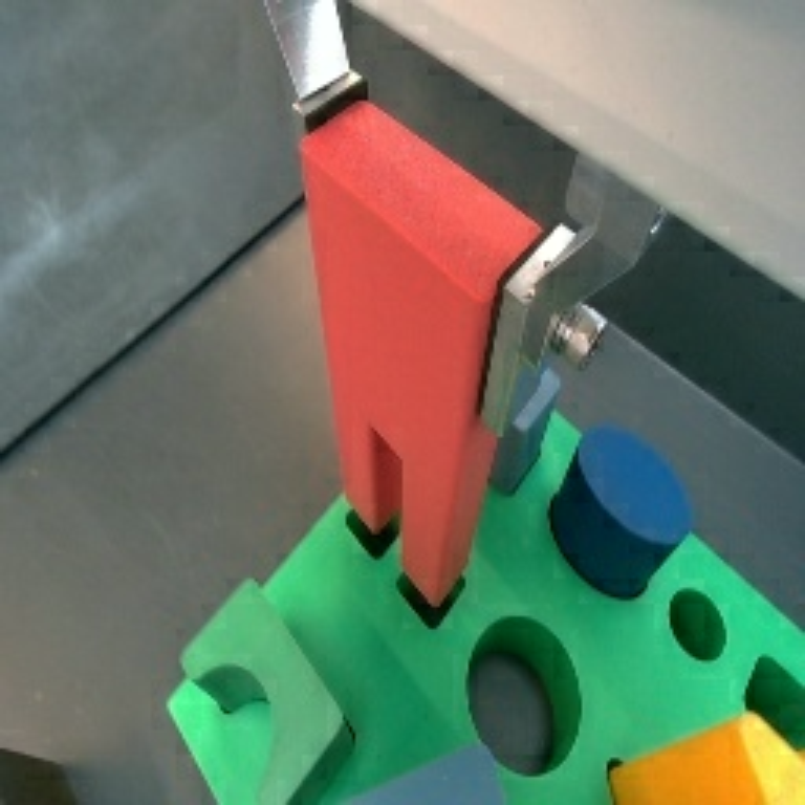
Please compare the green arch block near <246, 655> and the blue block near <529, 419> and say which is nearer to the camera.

the green arch block

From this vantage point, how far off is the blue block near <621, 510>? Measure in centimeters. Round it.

about 21 centimetres

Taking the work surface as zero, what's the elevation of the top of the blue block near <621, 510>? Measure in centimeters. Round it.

about 10 centimetres

